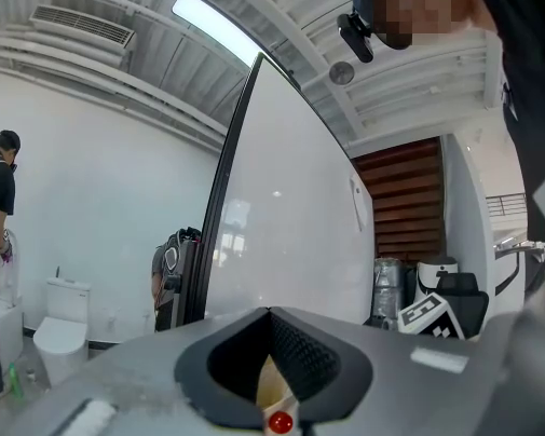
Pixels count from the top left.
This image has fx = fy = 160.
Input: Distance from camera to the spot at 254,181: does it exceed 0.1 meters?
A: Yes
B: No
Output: A
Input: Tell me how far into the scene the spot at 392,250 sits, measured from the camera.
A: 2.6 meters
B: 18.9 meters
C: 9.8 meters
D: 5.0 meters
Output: A
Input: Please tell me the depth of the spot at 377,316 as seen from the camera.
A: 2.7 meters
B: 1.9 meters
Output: B
